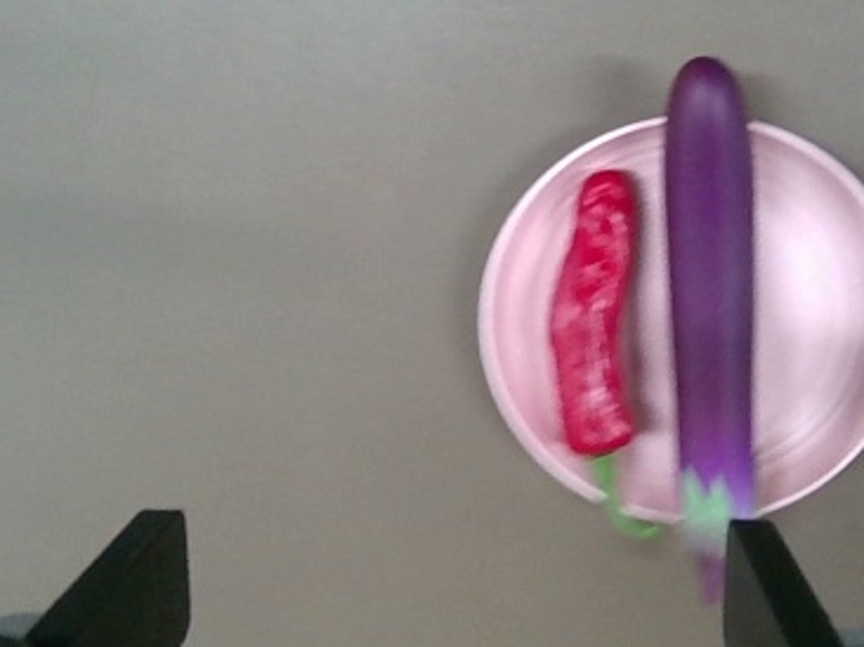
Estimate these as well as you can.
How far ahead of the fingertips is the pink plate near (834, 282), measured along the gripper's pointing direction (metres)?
0.269 metres

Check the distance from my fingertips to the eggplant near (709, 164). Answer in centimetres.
24.5 centimetres

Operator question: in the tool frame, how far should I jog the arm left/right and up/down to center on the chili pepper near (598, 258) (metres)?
0.048 metres to the right, 0.026 metres up

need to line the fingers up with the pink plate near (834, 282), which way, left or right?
right

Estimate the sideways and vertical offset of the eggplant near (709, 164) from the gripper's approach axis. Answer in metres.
0.089 metres to the right, 0.069 metres up

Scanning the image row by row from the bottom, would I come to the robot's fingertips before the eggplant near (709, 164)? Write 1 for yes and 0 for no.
1

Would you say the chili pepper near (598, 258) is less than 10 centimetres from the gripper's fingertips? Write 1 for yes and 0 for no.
0

